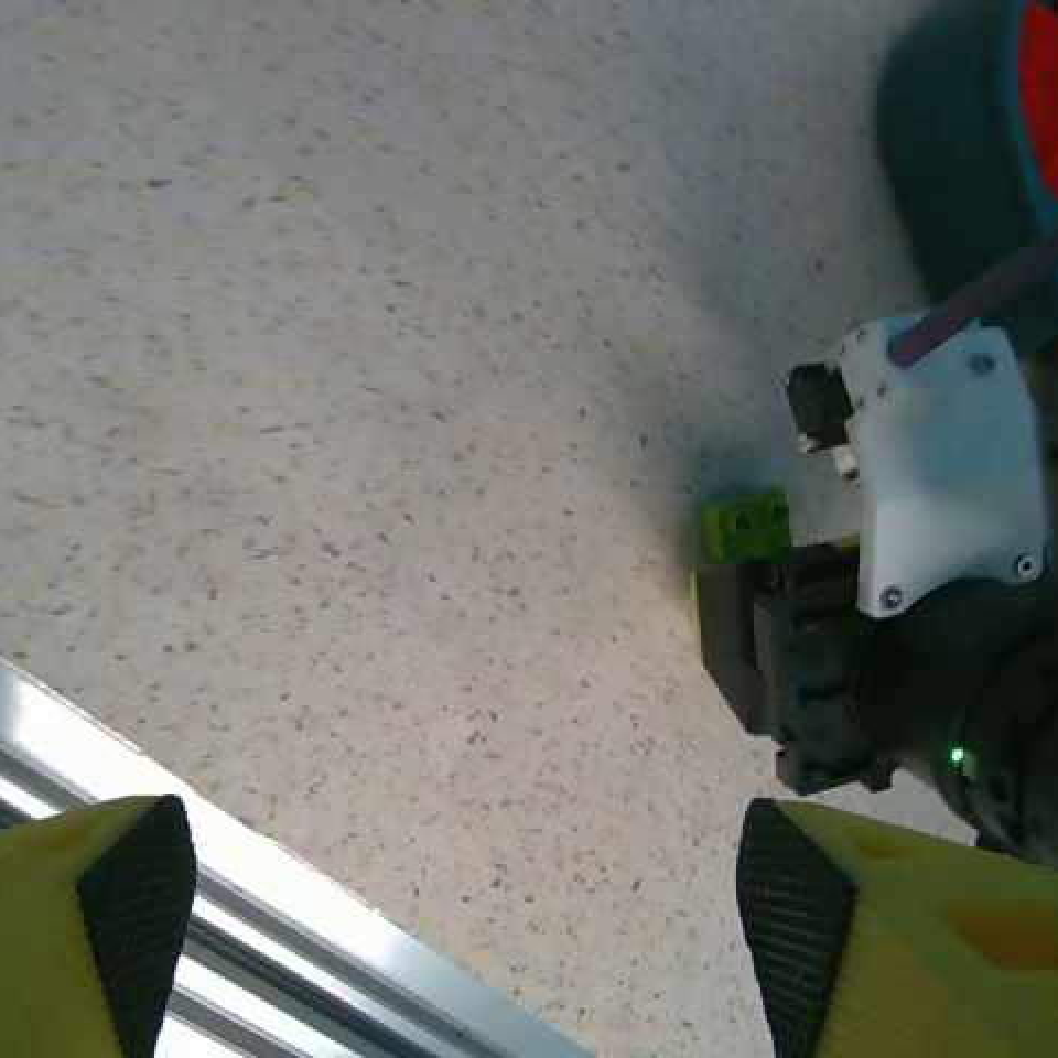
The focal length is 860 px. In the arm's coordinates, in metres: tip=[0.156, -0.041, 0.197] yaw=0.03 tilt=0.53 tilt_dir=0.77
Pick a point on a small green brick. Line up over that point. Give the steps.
Small green brick: at (746, 527)
Where the gripper would land: (227, 569)
Offset right in the image ≈ 0.185 m
Offset up in the image ≈ 0.005 m
Image right, in the arm's axes = (cos(yaw), sin(yaw)) = (cos(0.03), sin(0.03)) = (1.000, 0.030)
Image up, in the arm's axes = (-sin(yaw), cos(yaw)) = (-0.030, 1.000)
Move = offset right × image right + offset up × image up = 0.185 × (1.000, 0.030) + 0.005 × (-0.030, 1.000) = (0.185, 0.011) m
New position = tip + move = (0.156, -0.041) + (0.185, 0.011) = (0.341, -0.030) m
Length of the move = √(0.185² + 0.011²) = 0.185 m
Lined up before the move (within 0.02 m)? 0.185 ≥ 0.02, so no
